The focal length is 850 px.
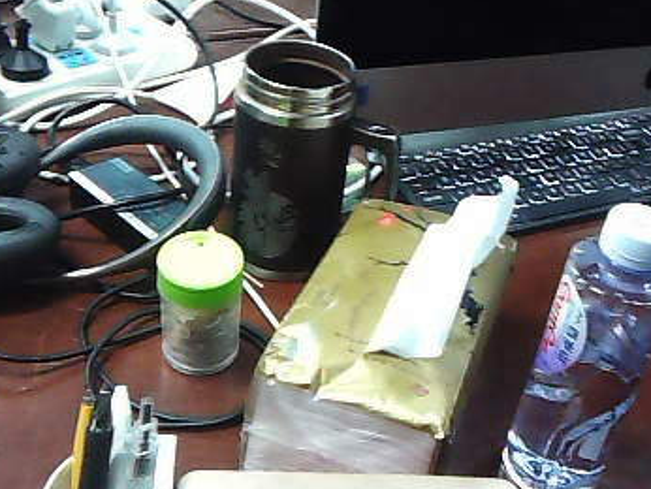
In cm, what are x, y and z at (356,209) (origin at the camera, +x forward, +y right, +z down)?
(55.3, 2.0, -2.3)

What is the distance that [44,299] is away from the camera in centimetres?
58.1

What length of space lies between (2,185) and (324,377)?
30.6 cm

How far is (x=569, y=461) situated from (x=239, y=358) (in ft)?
0.697

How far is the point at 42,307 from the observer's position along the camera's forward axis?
0.574 metres

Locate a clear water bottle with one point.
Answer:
(595,345)

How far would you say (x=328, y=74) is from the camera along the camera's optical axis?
1.885ft

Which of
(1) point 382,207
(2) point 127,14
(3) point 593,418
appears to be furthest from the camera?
(2) point 127,14

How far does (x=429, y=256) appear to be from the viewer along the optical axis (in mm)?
465

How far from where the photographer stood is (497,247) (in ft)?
1.761

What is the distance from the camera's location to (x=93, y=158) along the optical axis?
2.300 ft

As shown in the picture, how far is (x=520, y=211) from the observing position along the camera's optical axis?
70.8cm

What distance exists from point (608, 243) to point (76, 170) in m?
0.415

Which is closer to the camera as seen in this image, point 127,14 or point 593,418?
point 593,418

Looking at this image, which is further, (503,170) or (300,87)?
(503,170)

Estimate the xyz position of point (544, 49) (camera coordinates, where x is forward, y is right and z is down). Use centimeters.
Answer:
(68.0, 17.6, -15.6)

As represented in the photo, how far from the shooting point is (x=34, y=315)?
568 mm

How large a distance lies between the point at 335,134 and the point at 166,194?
0.494ft
